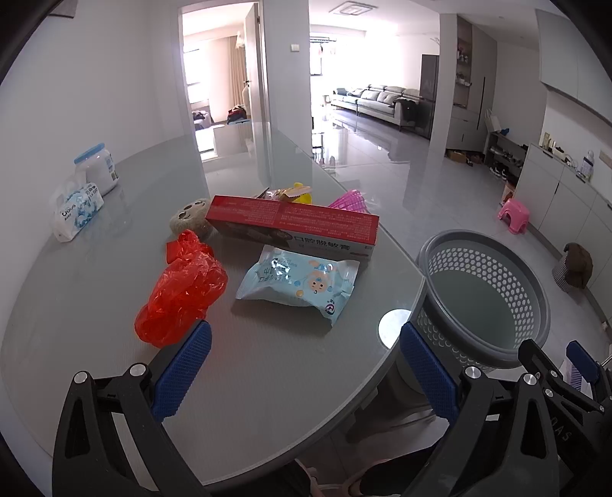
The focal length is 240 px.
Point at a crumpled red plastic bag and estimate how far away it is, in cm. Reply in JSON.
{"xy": [184, 291], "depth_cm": 16.2}
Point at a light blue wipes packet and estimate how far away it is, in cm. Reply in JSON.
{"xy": [298, 287], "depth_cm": 20.9}
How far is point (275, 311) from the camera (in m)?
0.232
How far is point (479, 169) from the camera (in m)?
2.667
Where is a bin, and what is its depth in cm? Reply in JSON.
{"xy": [486, 294], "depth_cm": 37.2}
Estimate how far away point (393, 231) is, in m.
1.557
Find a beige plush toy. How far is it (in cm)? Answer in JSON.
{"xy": [189, 218], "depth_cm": 29.2}
